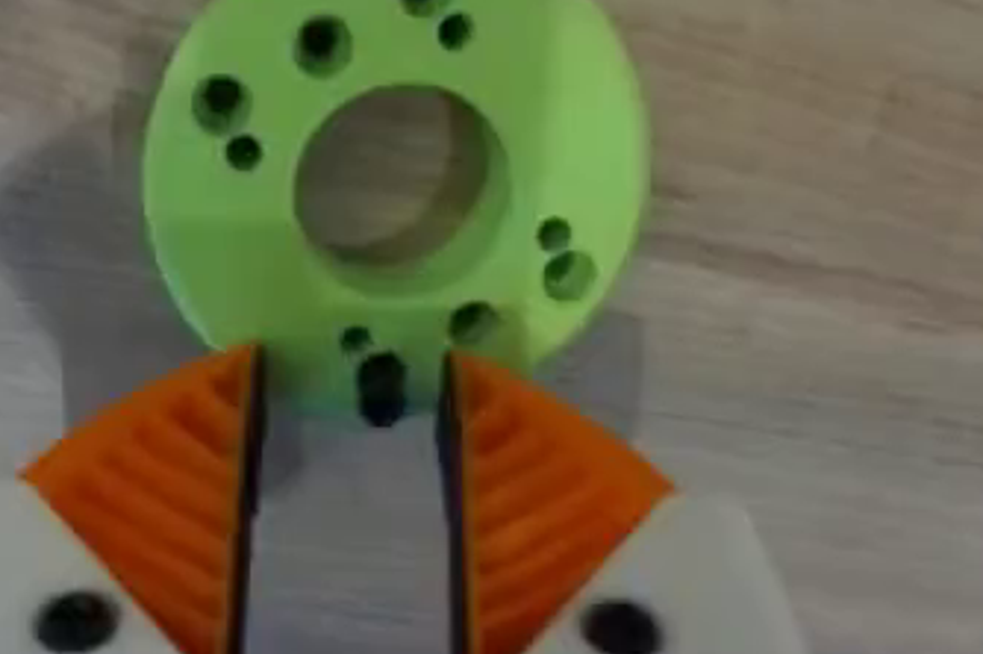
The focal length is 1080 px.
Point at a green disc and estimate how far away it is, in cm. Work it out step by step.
Position in the image: (395, 1)
Opposite edges: (145, 164), (646, 164)
Size in the image = 646 - 145 = 501 px
Actual size: about 9.5 cm
Depth = focal length * actual size / size in the image = 1080 * 9.5 / 501 = 20.5 cm
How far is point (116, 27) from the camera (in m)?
0.192
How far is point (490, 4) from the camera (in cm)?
18.6
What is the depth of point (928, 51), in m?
0.211
